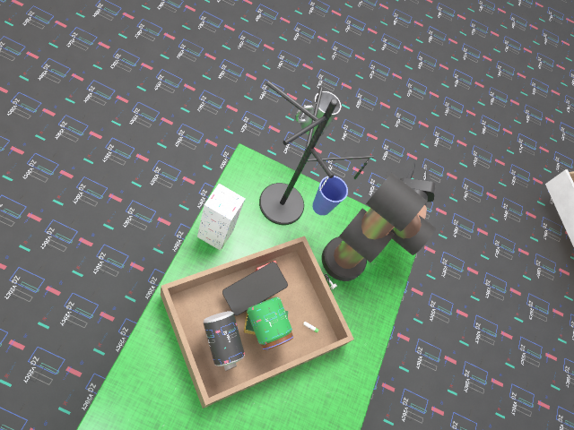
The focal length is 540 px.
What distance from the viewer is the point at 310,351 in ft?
4.598

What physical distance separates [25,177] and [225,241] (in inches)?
47.95

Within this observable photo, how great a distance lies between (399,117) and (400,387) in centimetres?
136.6

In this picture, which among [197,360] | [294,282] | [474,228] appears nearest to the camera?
[197,360]

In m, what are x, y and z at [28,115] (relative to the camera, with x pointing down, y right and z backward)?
(-0.433, -1.121, -2.341)

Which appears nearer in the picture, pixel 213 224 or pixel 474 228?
pixel 213 224

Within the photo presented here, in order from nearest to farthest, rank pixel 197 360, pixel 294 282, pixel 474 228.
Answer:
pixel 197 360, pixel 294 282, pixel 474 228

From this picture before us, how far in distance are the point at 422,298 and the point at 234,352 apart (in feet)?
4.547

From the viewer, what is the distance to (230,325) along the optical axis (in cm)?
124.0

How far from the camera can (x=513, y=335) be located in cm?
244.3

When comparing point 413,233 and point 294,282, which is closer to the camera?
point 413,233

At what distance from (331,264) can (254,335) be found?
0.939 feet

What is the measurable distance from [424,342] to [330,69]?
1.467m

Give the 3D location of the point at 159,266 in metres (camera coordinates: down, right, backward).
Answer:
(0.210, -0.520, -2.196)

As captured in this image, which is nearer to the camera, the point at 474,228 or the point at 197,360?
the point at 197,360

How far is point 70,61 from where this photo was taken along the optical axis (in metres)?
2.504

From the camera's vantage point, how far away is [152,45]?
2.650 meters

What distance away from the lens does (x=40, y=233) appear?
214.1 cm

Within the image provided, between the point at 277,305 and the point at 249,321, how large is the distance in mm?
107

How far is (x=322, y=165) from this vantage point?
49.28 inches

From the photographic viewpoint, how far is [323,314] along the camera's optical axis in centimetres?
145.1

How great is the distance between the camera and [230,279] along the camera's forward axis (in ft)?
4.699

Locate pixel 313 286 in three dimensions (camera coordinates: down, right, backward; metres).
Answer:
(0.195, 0.072, -1.474)
